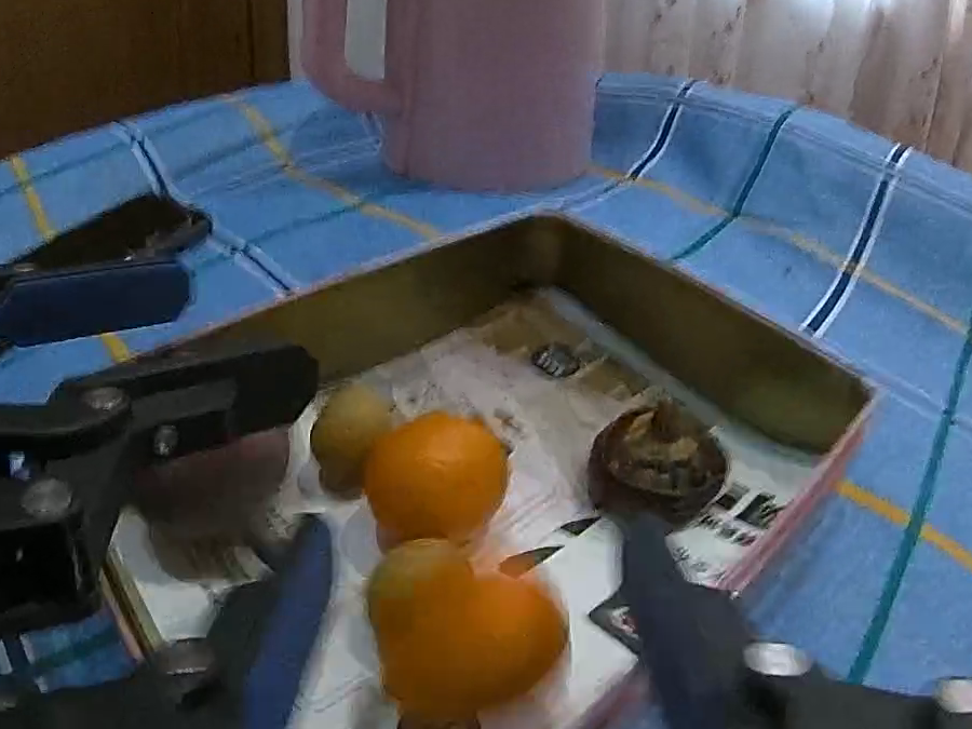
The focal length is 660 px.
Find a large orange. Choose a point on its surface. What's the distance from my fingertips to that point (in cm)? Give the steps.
Where the fingertips would meet: at (478, 539), depth ≈ 12.9 cm
Large orange: at (432, 473), depth ≈ 16.6 cm
Forward = object depth - fingertip depth = 16.6 - 12.9 = 3.7 cm
Right of the fingertips ≈ -1.1 cm
Down from the fingertips ≈ -0.7 cm
Distance = sqrt(forward^2 + right^2 + down^2) = sqrt(3.7^2 + (-1.1)^2 + (-0.7)^2) = 3.9 cm
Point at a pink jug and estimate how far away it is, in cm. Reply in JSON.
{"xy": [493, 69], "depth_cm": 34.9}
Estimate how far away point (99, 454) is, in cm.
8.9
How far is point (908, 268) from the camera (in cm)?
30.5
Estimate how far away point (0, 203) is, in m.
0.316
